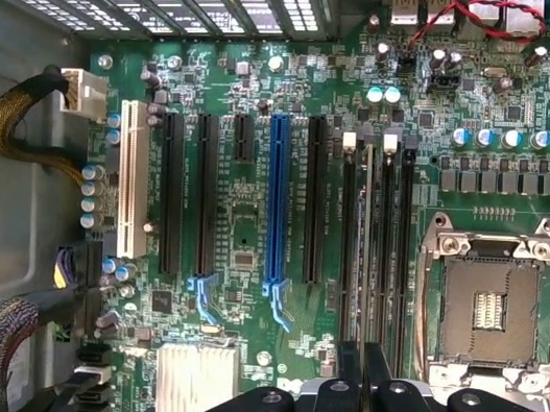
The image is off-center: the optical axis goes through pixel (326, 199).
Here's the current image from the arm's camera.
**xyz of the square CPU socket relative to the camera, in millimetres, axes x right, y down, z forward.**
(87, 62, 219)

